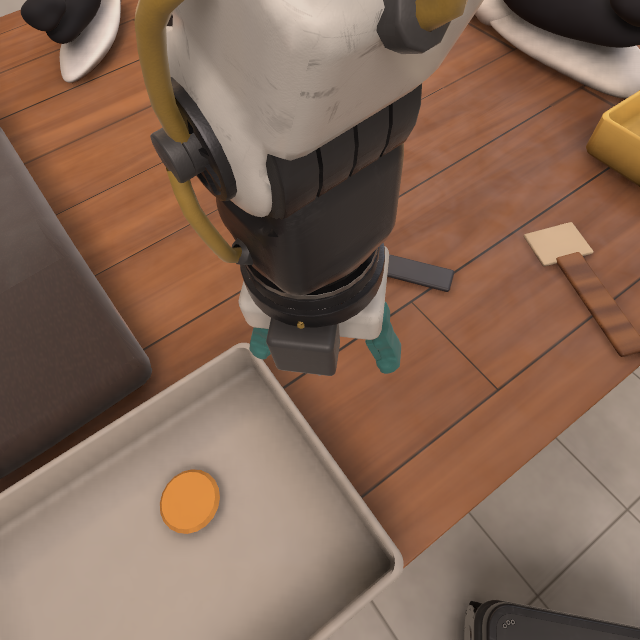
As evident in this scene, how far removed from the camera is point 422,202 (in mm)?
535

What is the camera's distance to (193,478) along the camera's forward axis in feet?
1.243

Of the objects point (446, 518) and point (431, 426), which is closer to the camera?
point (446, 518)

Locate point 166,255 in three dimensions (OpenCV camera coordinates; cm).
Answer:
(-17.5, -7.4, 52.0)

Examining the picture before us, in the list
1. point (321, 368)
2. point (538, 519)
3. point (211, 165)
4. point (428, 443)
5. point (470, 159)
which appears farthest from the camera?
point (538, 519)

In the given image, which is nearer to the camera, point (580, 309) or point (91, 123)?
point (580, 309)

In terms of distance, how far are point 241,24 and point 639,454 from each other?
1.365m

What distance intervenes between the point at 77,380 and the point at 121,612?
0.622 ft

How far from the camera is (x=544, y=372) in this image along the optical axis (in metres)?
0.422

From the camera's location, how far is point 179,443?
15.93 inches

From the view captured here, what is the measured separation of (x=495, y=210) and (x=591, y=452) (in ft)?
2.929

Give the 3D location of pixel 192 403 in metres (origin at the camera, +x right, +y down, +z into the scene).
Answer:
(-0.117, 0.077, 0.418)

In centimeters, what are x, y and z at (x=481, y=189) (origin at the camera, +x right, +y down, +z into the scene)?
(19.1, -15.5, 53.9)

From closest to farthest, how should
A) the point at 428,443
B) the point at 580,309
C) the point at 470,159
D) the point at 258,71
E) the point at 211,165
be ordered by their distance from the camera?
the point at 258,71, the point at 211,165, the point at 428,443, the point at 580,309, the point at 470,159

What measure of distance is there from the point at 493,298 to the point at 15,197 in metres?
0.526

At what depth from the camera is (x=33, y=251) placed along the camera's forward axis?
460mm

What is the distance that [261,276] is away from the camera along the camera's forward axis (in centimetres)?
20.3

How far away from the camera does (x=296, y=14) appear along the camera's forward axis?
70 millimetres

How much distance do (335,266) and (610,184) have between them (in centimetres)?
50.5

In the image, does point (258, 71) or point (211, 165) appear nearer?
point (258, 71)

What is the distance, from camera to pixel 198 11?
0.092m

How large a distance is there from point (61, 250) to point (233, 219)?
1.210ft

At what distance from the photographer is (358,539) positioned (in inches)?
14.08
